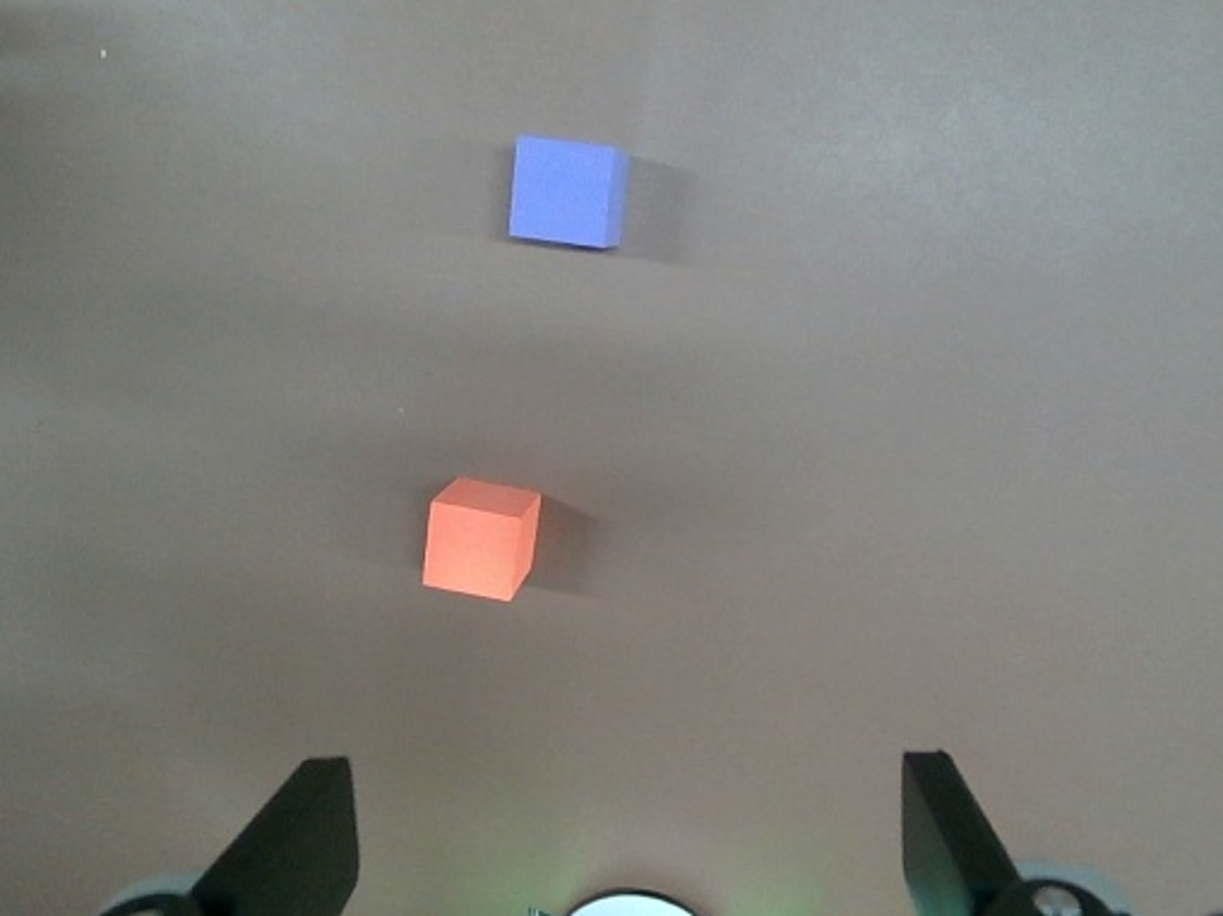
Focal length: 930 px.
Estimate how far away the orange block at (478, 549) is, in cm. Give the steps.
Actual size: about 7.8 cm
Endpoints: (470, 591), (491, 483)
Size in pixels = sqrt((491 - 470)^2 + (591 - 483)^2) = 110 px
Depth = focal length * actual size / size in pixels = 930 * 7.8 / 110 = 65.9 cm
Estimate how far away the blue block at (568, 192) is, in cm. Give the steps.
Actual size: about 6.6 cm
Endpoints: (515, 187), (623, 198)
Size in pixels = sqrt((623 - 515)^2 + (198 - 187)^2) = 109 px
Depth = focal length * actual size / size in pixels = 930 * 6.6 / 109 = 56.3 cm
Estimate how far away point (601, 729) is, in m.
0.706
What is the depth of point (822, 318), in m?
0.622
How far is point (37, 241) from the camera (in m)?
0.665
